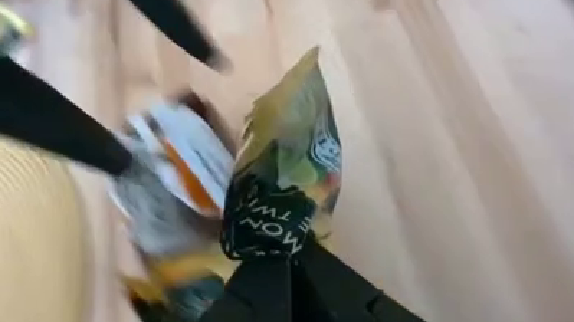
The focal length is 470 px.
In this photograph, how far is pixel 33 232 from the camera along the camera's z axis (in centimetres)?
32.7

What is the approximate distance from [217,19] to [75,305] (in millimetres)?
237

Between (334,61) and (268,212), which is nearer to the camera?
(268,212)

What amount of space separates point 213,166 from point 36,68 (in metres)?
0.267

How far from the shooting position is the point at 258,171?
102mm

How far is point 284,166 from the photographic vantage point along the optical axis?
4.02 inches

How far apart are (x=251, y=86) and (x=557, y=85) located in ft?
0.618

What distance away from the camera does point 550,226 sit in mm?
246

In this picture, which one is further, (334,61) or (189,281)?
(334,61)

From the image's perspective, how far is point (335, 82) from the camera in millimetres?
316

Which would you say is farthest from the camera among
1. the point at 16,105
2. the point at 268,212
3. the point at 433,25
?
the point at 433,25

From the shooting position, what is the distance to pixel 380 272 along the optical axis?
0.257 metres

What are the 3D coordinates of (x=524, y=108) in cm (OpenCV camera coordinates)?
(13.4, -3.0, 27.6)

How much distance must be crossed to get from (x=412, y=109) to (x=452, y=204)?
0.065 m

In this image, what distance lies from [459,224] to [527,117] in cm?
7.5

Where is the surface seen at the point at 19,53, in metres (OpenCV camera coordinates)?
(-0.249, -0.100, 0.415)

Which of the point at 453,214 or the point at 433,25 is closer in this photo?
the point at 453,214

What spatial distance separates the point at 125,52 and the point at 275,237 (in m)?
0.332

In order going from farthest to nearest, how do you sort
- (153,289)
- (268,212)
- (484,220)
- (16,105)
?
(484,220)
(153,289)
(16,105)
(268,212)

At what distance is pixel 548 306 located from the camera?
0.758ft

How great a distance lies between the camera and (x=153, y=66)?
36.7 centimetres

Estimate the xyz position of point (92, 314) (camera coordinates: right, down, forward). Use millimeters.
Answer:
(-126, 99, 289)

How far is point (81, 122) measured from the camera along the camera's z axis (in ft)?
0.458
